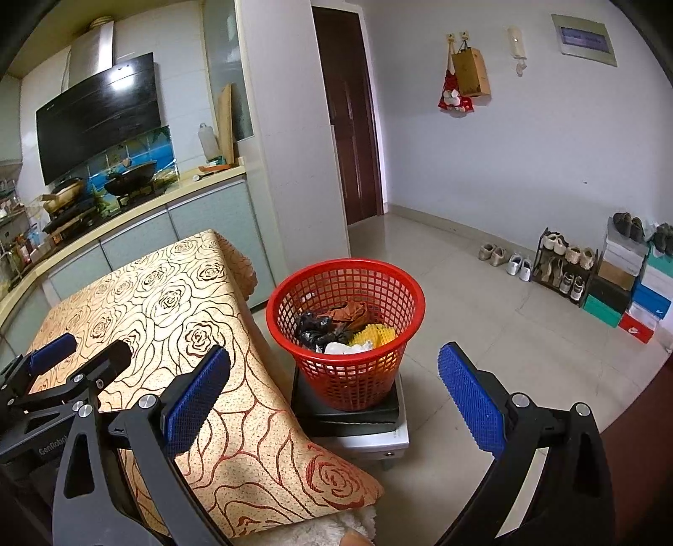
Q1. Is the dark door at (349, 117) more remote from the camera than point (224, 182)?
A1. yes

Q2. The metal stool at (379, 441) is how far from the camera (metres)?
A2. 0.410

Q3. What is the distance between the camera and the black bag at (313, 328) (metres)?
A3. 0.374

Q4. Check: point (417, 464) nearer than 0.3 metres to camera?
A4. no

Q5. What depth does the camera see point (125, 238) at (metres)?
A5. 0.842

Q6. Give me the range from the camera to point (333, 363). [metres]
A6. 0.252

